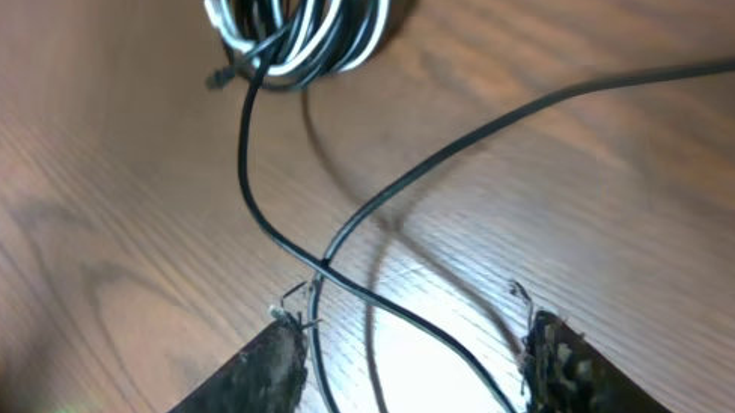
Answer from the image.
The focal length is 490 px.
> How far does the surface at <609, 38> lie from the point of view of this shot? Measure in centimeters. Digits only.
18.8
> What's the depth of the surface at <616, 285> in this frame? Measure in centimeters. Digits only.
18.8
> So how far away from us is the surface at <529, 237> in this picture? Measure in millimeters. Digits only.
205
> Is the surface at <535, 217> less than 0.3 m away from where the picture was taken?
yes
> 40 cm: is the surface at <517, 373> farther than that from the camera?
no
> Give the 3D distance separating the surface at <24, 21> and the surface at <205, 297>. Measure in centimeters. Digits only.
28.4
